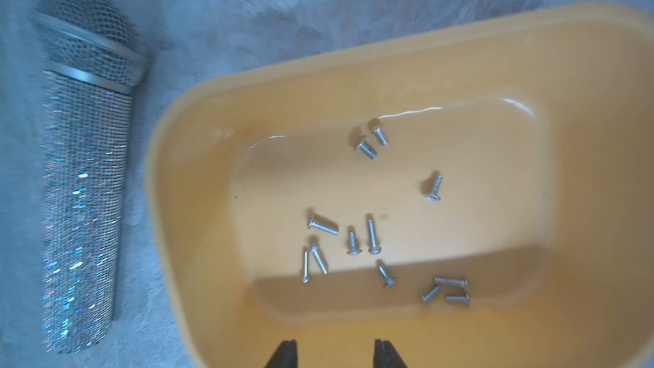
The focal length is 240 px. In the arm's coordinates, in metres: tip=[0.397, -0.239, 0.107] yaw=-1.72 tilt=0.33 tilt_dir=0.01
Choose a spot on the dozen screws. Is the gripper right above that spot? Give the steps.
Dozen screws: at (352, 243)
Going straight down, the gripper lands at: (345, 264)
Offset right in the picture ≈ 0.005 m
Offset up in the picture ≈ 0.016 m
Picture right, in the arm's axes = (cos(yaw), sin(yaw)) = (cos(-1.72), sin(-1.72)) = (-0.149, -0.989)
Picture up, in the arm's axes = (-sin(yaw), cos(yaw)) = (0.989, -0.149)
Move = offset right × picture right + offset up × picture up = 0.005 × (-0.149, -0.989) + 0.016 × (0.989, -0.149) = (0.015, -0.007) m
Goal = tip + move = (0.397, -0.239) + (0.015, -0.007) = (0.412, -0.246) m
Distance to move = √(0.015² + (-0.007)²) = 0.017 m
Lined up (within 0.02 m)? 0.017 < 0.02, so yes
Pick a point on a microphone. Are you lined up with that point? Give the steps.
Microphone: at (82, 209)
Going straight down, the gripper lands at: (345, 264)
Offset right in the picture ≈ -0.171 m
Offset up in the picture ≈ 0.042 m
Picture right, in the arm's axes = (cos(yaw), sin(yaw)) = (cos(-1.72), sin(-1.72)) = (-0.149, -0.989)
Picture up, in the arm's axes = (-sin(yaw), cos(yaw)) = (0.989, -0.149)
Move = offset right × picture right + offset up × picture up = -0.171 × (-0.149, -0.989) + 0.042 × (0.989, -0.149) = (0.067, 0.163) m
Goal = tip + move = (0.397, -0.239) + (0.067, 0.163) = (0.464, -0.076) m
Distance to move = √(0.067² + 0.163²) = 0.176 m
Lined up (within 0.02 m)? 0.176 ≥ 0.02, so no
